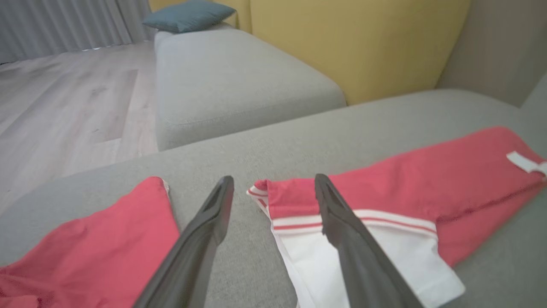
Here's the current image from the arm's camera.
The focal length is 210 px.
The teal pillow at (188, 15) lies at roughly 50.9 inches from the camera.
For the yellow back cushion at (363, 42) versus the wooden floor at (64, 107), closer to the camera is the yellow back cushion.
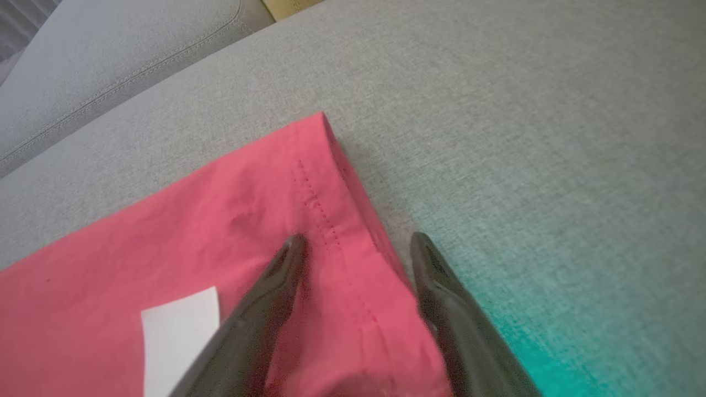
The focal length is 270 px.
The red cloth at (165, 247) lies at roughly 4.5 inches from the camera.
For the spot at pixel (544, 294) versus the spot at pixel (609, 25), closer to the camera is the spot at pixel (544, 294).
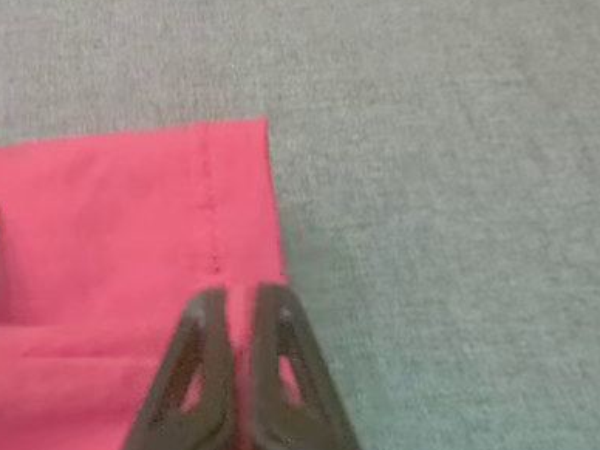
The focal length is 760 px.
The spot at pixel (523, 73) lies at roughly 8.0 inches from the camera.
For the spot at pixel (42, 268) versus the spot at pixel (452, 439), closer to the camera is the spot at pixel (42, 268).
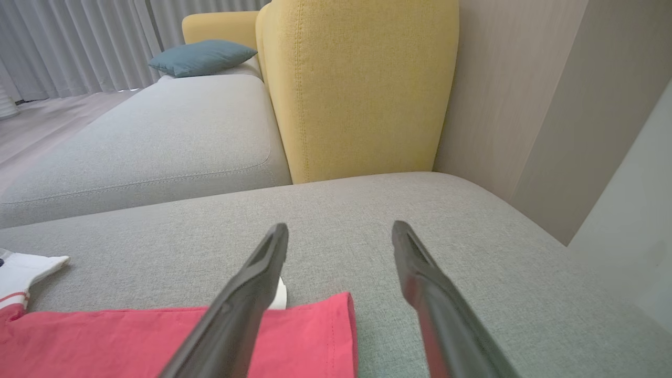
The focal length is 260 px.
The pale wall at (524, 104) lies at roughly 14.5 inches from the camera.
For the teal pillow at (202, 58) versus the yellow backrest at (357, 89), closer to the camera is the yellow backrest.
